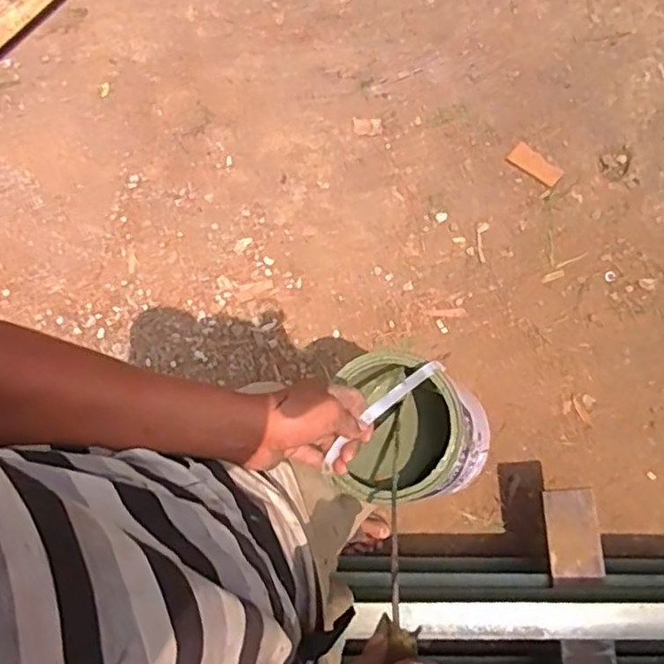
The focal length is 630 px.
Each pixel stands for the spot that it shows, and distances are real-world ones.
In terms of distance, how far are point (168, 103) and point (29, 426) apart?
125.3 cm

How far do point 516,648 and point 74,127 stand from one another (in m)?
1.51

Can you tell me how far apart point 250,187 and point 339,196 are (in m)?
0.21

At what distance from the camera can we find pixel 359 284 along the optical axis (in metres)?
1.42

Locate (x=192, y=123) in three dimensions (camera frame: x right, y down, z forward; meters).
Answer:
(-0.331, -0.497, 1.499)

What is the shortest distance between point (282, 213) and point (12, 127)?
2.302ft

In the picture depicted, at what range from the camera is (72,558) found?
252mm

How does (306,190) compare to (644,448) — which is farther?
(306,190)

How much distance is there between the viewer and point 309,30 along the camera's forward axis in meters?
1.54

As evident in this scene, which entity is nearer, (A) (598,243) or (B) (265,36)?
(A) (598,243)

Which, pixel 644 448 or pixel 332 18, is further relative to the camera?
pixel 332 18

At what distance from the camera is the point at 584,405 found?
1343 millimetres

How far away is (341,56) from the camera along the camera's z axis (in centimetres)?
150.9

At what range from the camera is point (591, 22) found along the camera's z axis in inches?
59.58

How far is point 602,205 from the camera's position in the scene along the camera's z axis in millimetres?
1413

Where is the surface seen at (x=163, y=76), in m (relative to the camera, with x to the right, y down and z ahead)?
(-0.409, -0.623, 1.531)

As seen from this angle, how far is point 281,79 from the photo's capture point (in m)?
1.52

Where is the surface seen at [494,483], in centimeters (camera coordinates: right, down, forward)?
(34.4, 31.9, 133.1)

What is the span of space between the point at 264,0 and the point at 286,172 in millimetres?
461

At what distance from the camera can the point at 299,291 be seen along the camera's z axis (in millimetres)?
1423

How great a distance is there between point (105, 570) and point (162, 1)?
5.293 feet
